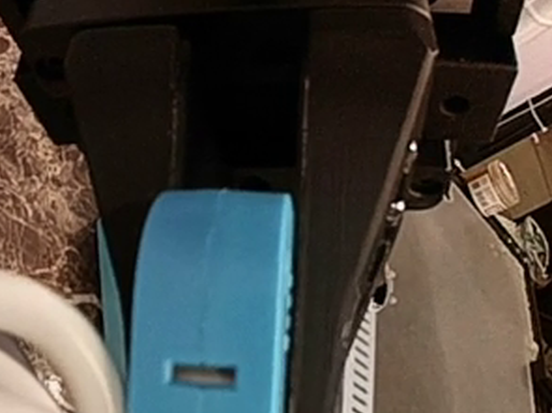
### As seen in the photo, which lies farther from the camera: the spot at pixel (549,210) or the spot at pixel (451,58)?
the spot at pixel (549,210)

### Which is nearer in depth, the spot at pixel (60,129) or the spot at pixel (343,341)?
the spot at pixel (343,341)

### camera distance: the spot at pixel (122,221) less than the spot at pixel (246,374)? (yes/no)
no

